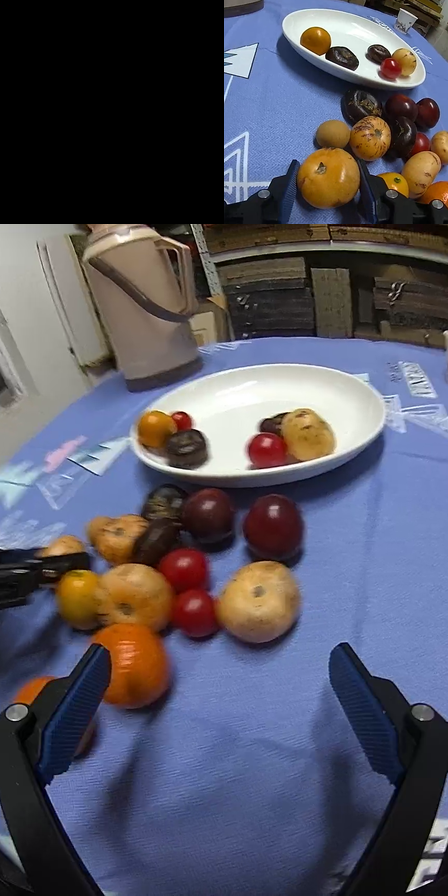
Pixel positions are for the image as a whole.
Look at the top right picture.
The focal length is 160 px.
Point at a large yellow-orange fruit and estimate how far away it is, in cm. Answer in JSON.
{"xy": [328, 178], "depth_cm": 9.5}
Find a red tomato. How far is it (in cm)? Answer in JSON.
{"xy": [390, 68], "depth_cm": 20.8}
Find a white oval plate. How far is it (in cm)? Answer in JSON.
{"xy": [353, 24], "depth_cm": 31.3}
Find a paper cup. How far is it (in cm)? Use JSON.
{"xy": [405, 20], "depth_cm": 41.7}
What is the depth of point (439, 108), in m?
0.241
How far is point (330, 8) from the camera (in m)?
0.418
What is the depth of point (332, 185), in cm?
9.3
